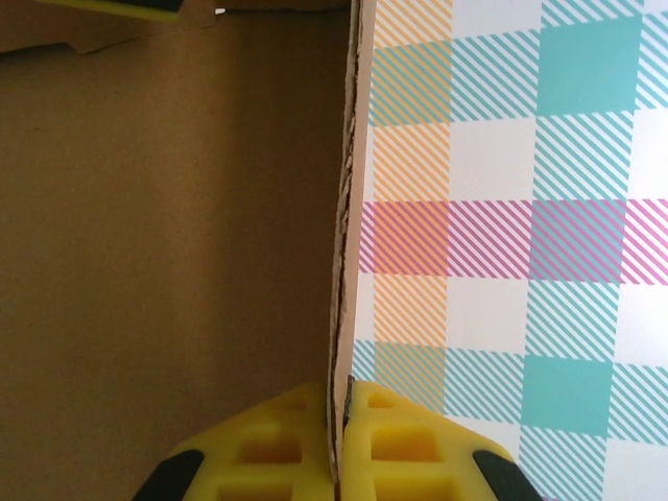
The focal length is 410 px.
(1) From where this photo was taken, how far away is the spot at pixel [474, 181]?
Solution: That's 17.9 inches.
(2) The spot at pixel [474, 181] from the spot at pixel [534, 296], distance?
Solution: ~5.7 inches
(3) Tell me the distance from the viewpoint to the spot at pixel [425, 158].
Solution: Close to 18.5 inches.
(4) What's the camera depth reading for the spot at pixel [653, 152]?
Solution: Depth: 15.8 inches.
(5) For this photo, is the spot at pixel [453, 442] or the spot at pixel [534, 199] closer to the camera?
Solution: That's the spot at pixel [453, 442].
